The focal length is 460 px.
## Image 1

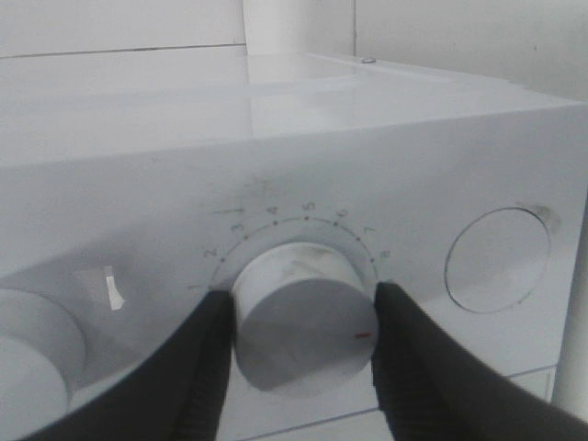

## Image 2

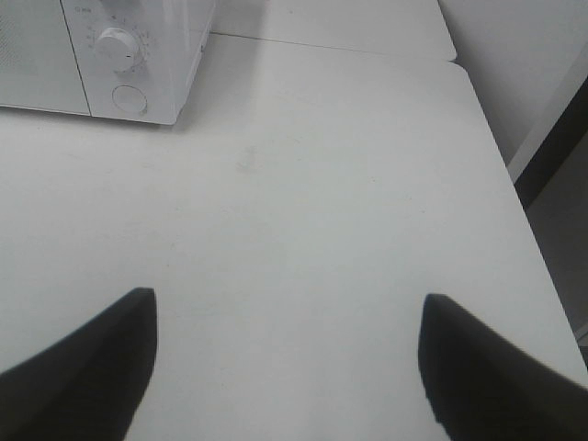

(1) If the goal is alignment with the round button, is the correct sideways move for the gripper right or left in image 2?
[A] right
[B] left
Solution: B
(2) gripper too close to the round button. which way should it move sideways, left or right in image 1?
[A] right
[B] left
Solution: B
